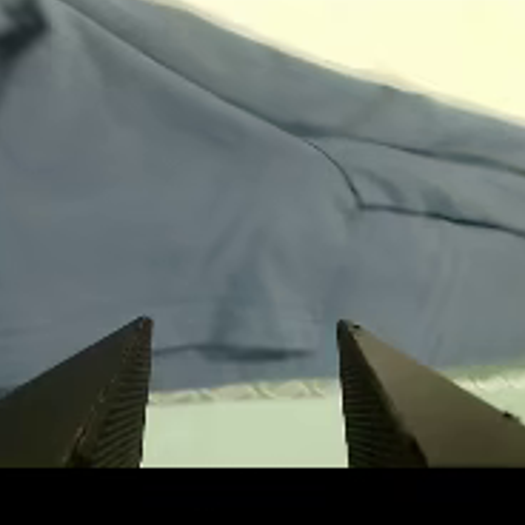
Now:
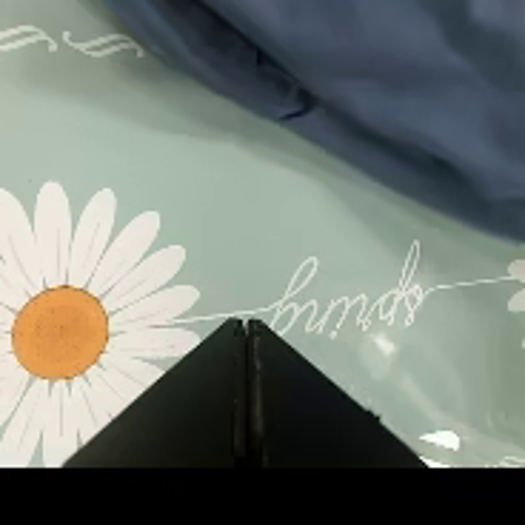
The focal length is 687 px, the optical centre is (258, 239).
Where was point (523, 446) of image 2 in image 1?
out of view
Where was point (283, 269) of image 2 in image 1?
out of view
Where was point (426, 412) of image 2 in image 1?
out of view
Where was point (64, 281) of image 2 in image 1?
out of view
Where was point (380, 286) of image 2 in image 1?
out of view
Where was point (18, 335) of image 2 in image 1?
out of view
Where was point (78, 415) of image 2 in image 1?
out of view
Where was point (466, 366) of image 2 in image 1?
out of view
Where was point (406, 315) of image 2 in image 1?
out of view
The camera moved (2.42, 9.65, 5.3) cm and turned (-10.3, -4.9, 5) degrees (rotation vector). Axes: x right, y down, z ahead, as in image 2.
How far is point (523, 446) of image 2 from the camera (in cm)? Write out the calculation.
Same point in image 1: out of view, so can't triangulate
Depth ≈ 41.4 cm
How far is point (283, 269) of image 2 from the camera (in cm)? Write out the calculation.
Same point in image 1: out of view, so can't triangulate
Depth ≈ 32.1 cm
